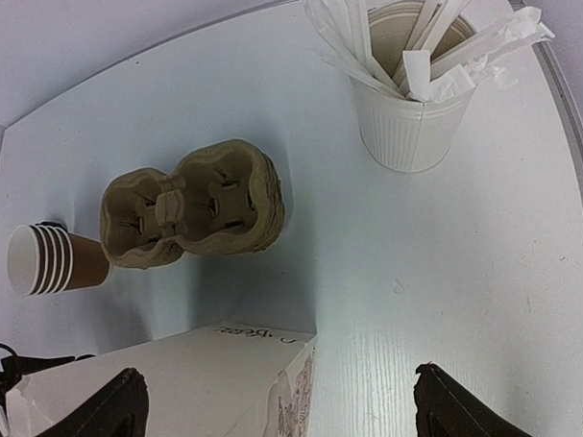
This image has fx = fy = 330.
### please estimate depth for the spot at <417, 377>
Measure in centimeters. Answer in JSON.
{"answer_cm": 30.5}

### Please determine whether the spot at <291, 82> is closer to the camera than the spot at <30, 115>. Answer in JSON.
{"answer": true}

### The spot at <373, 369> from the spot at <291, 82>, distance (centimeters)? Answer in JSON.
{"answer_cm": 35.6}

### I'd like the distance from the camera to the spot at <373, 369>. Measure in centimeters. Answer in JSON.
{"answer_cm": 31.9}

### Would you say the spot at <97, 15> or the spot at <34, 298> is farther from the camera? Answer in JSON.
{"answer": "spot at <34, 298>"}

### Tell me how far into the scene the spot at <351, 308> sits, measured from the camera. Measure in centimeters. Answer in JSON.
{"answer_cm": 33.8}

